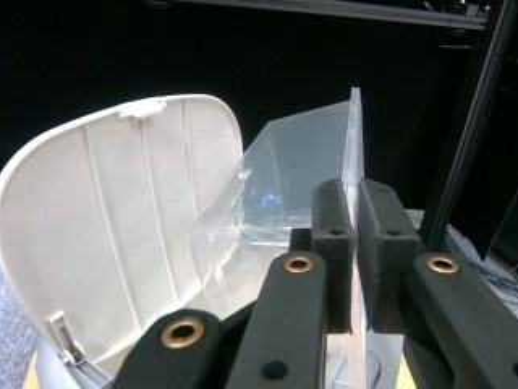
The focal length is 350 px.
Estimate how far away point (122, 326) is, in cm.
22.4
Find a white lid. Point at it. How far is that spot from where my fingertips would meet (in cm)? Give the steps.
Where the fingertips would meet: pixel (342, 220), depth ≈ 11.2 cm
White lid: pixel (107, 187), depth ≈ 19.4 cm
Ahead = object depth - fingertip depth = 19.4 - 11.2 = 8.2 cm
Right of the fingertips ≈ -12.4 cm
Down from the fingertips ≈ -1.2 cm
Straight-line distance = √(ahead² + right² + down²) = √(8.2² + (-12.4)² + (-1.2)²) = 14.9 cm
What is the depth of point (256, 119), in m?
1.182
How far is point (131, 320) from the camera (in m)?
0.230
